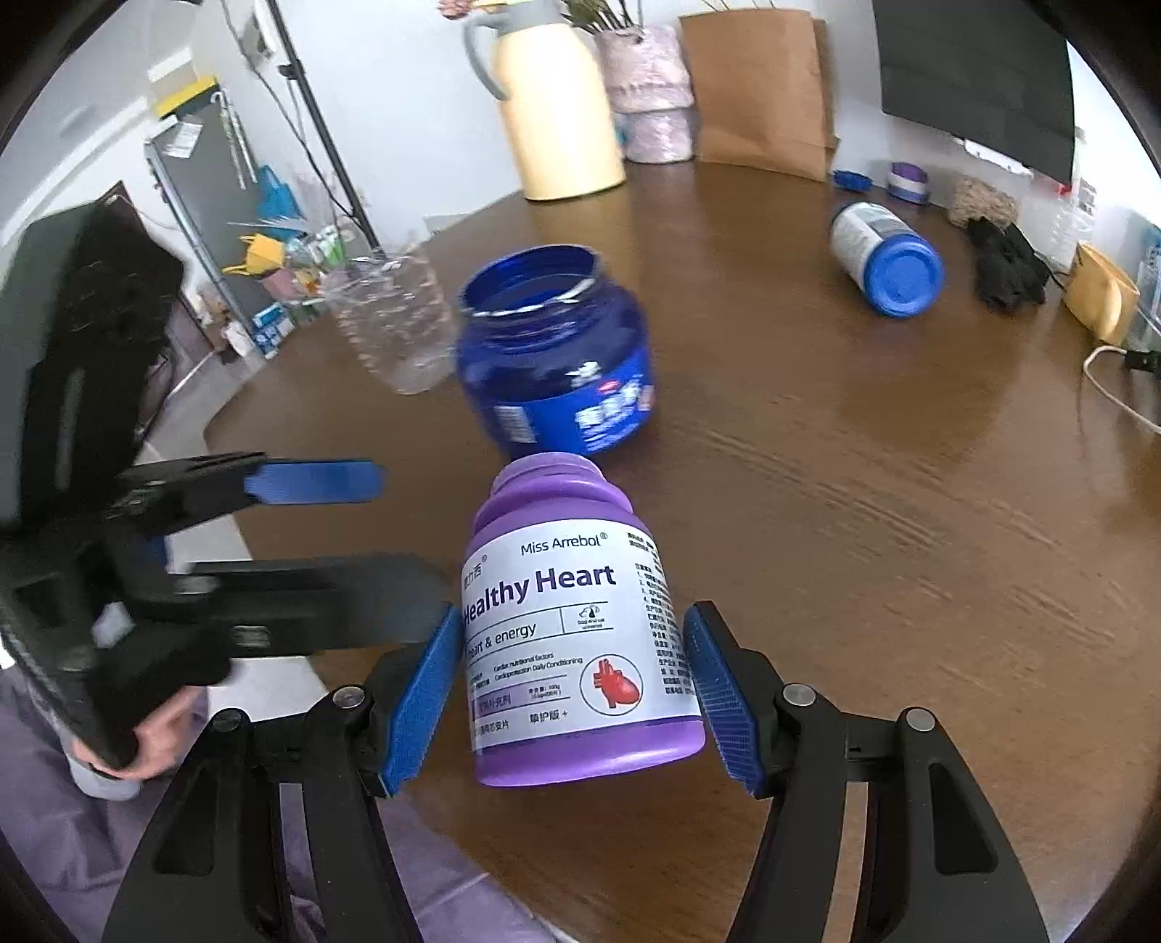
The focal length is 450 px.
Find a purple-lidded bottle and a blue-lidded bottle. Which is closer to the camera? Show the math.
Purple-lidded bottle: at (574, 653), depth ≈ 9.4 cm
Blue-lidded bottle: at (554, 342), depth ≈ 16.1 cm
Comparison: 9.4 < 16.1
Answer: purple-lidded bottle
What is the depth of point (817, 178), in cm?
41.7
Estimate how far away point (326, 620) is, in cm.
6.8
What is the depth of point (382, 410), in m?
0.28
